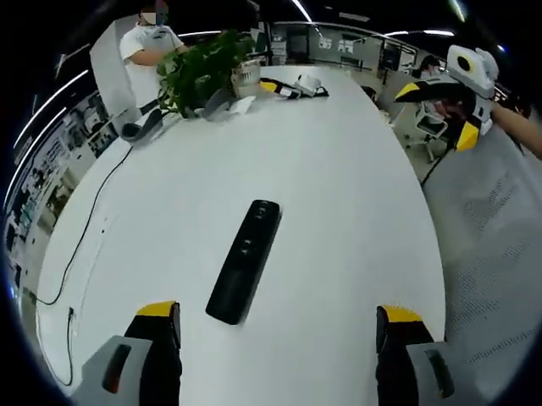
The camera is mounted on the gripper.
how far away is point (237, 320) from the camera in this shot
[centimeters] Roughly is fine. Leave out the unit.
15

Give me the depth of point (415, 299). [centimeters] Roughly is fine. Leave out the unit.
15

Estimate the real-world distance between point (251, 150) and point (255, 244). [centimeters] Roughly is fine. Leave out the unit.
20

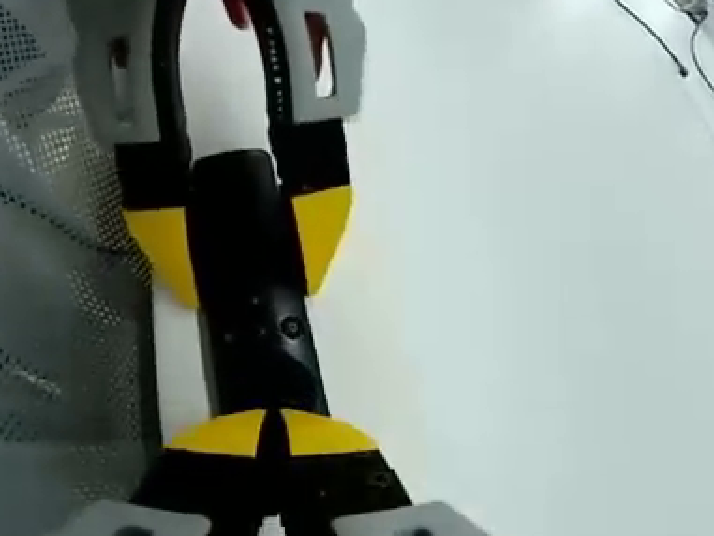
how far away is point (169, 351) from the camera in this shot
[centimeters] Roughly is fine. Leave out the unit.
14

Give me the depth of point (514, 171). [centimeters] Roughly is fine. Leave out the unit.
21

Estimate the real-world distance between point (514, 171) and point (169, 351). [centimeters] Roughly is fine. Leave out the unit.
20

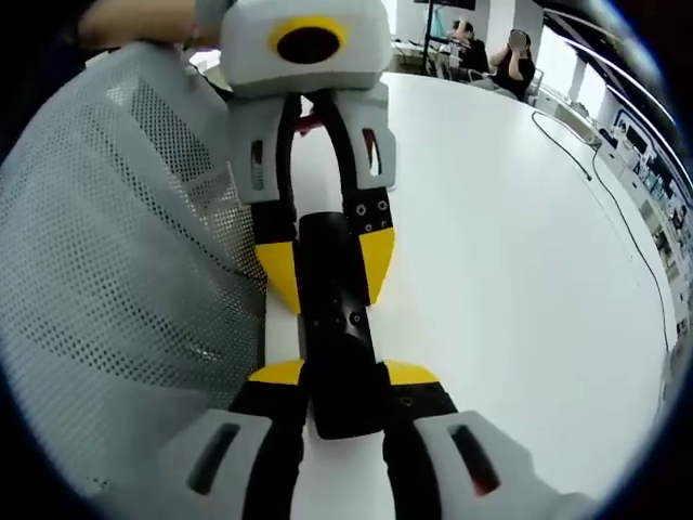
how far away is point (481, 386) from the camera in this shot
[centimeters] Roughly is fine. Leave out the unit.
11

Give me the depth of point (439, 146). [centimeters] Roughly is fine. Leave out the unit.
25

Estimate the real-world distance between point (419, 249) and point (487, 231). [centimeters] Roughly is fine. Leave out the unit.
8

